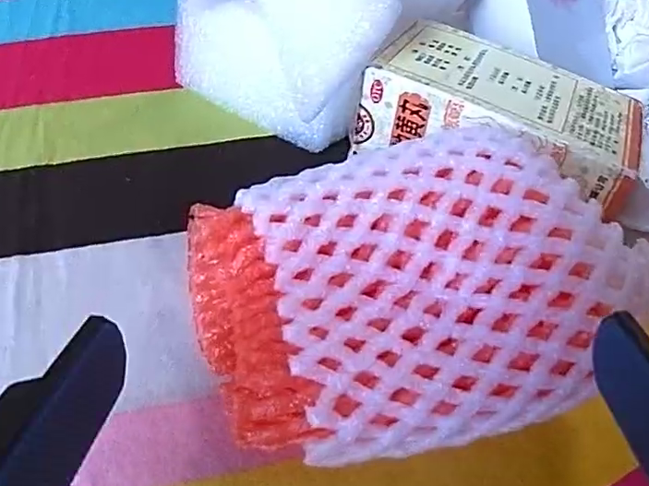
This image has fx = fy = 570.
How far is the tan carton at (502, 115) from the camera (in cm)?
19.5
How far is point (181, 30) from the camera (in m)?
0.235
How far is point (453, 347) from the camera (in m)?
0.129
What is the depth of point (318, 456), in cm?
11.8
